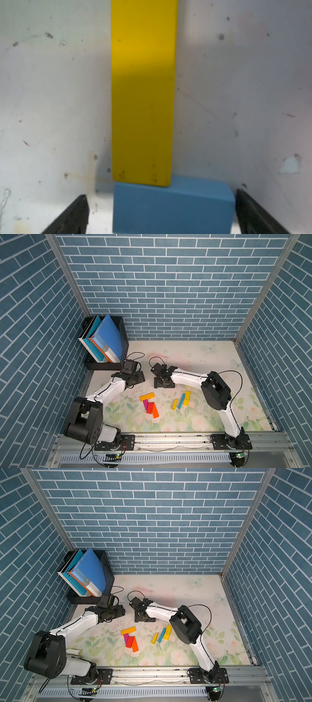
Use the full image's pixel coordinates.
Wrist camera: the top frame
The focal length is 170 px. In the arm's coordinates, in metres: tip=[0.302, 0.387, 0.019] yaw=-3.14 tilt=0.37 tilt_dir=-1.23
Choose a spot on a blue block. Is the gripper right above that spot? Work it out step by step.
Blue block: at (173, 210)
Where the gripper would land: (157, 198)
Error right in the image ≈ 0.010 m
Error up in the image ≈ 0.002 m
Image right, in the arm's axes = (cos(yaw), sin(yaw)) = (cos(-3.14), sin(-3.14)) = (-1.000, -0.002)
Image up, in the arm's axes = (-sin(yaw), cos(yaw)) = (0.002, -1.000)
Move = error right · image right + error up · image up = 0.010 · (-1.000, -0.002) + 0.002 · (0.002, -1.000) = (-0.010, -0.002) m
Target = tip + move = (0.302, 0.387) + (-0.010, -0.002) = (0.292, 0.385) m
Length of the move = √((-0.010)² + (-0.002)²) = 0.010 m
Lined up (within 0.02 m)? 0.010 < 0.02, so yes
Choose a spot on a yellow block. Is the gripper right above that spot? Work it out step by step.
Yellow block: at (144, 77)
Where the gripper would land: (157, 198)
Error right in the image ≈ -0.005 m
Error up in the image ≈ 0.062 m
Image right, in the arm's axes = (cos(yaw), sin(yaw)) = (cos(-3.14), sin(-3.14)) = (-1.000, -0.002)
Image up, in the arm's axes = (-sin(yaw), cos(yaw)) = (0.002, -1.000)
Move = error right · image right + error up · image up = -0.005 · (-1.000, -0.002) + 0.062 · (0.002, -1.000) = (0.005, -0.062) m
Target = tip + move = (0.302, 0.387) + (0.005, -0.062) = (0.307, 0.325) m
Length of the move = √(0.005² + (-0.062)²) = 0.062 m
Lined up (within 0.02 m)? 0.062 ≥ 0.02, so no
